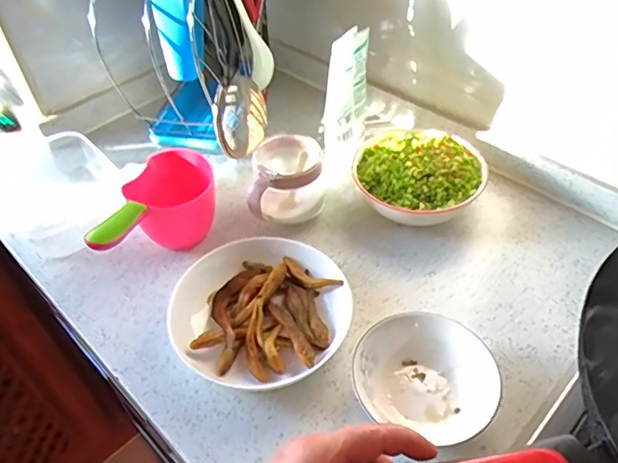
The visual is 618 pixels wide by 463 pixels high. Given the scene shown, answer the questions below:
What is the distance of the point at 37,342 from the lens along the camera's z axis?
92.7cm

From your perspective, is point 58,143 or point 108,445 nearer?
point 58,143

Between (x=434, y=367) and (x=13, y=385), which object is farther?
(x=13, y=385)

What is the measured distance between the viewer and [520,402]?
20.38 inches

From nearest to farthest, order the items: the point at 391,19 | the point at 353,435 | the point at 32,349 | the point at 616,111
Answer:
the point at 353,435 → the point at 616,111 → the point at 32,349 → the point at 391,19

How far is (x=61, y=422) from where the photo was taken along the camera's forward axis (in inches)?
42.11

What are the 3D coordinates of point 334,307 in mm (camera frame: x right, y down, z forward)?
(29, 86, 588)

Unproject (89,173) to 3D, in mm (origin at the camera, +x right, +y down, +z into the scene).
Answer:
(-342, -91, 819)

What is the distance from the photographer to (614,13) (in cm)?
57.0

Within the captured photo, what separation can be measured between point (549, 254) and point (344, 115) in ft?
1.080

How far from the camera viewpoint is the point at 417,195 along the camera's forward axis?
0.654 m

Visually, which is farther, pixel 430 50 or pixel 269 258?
pixel 430 50

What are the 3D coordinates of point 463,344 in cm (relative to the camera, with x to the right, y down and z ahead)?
(15.8, 11.6, 53.8)

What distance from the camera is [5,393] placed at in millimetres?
935

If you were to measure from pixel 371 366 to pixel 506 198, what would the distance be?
1.121ft

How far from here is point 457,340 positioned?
0.540 metres

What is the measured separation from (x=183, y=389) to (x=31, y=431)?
67.6 cm

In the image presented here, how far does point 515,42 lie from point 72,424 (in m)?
1.080

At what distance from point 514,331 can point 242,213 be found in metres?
0.382

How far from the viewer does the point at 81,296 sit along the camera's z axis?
0.640 meters

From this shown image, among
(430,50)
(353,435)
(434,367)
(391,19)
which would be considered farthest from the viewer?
(391,19)

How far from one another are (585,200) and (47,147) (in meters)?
0.821

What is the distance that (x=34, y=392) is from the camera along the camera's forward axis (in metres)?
0.985
